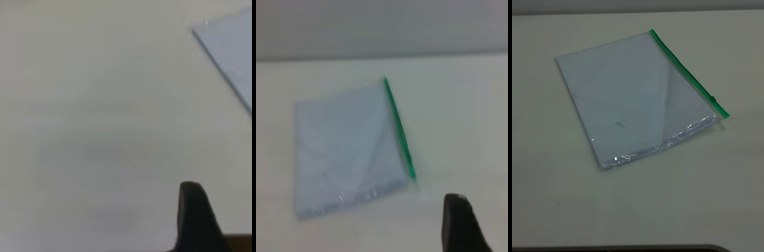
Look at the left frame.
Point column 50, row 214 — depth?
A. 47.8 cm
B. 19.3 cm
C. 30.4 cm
A
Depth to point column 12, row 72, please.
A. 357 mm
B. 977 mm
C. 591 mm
C
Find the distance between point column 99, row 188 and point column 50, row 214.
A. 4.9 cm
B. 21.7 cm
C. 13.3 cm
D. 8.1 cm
D
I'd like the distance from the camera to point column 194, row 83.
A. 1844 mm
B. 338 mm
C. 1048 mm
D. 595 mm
D
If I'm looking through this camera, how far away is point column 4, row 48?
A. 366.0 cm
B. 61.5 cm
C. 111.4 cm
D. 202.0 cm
B
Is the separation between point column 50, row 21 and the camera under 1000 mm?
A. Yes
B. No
A
